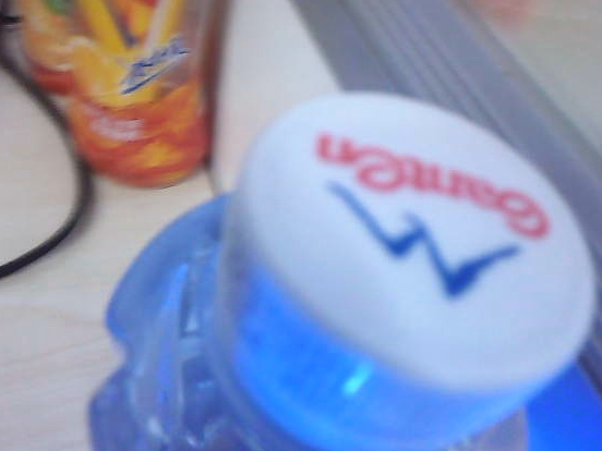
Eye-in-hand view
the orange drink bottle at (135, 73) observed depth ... 20.6 cm
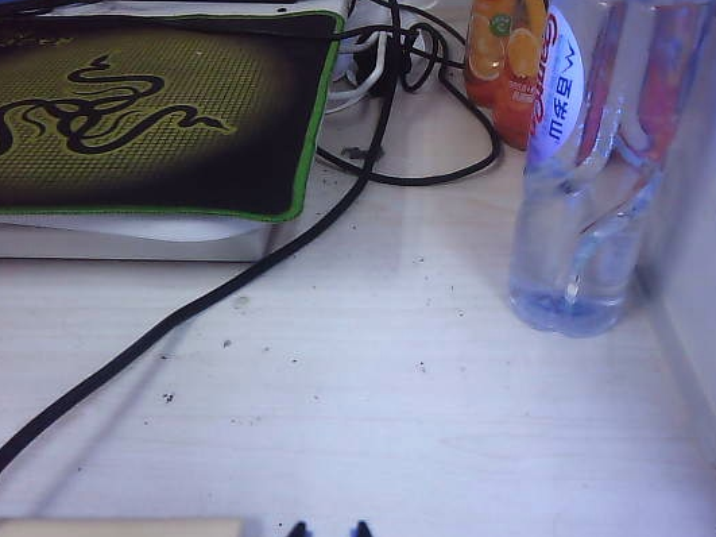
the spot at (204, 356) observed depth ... 29.4 cm
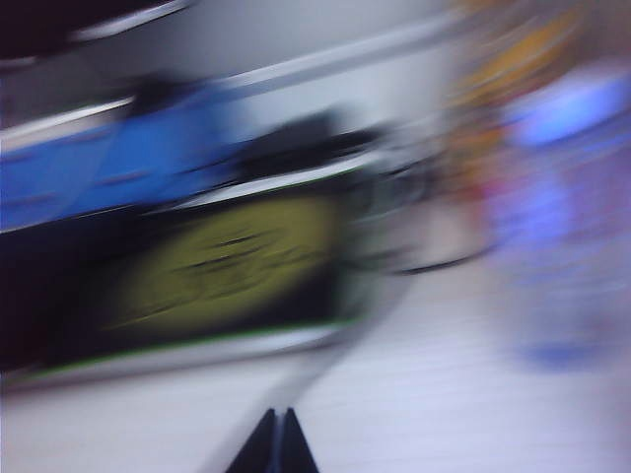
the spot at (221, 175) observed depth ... 59.9 cm
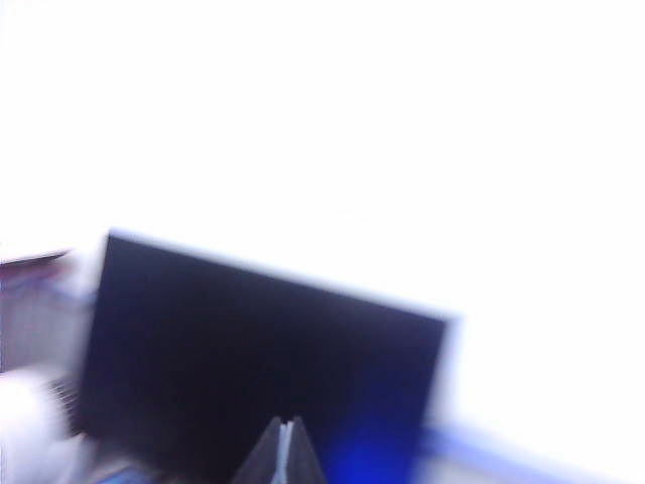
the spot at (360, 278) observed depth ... 60.8 cm
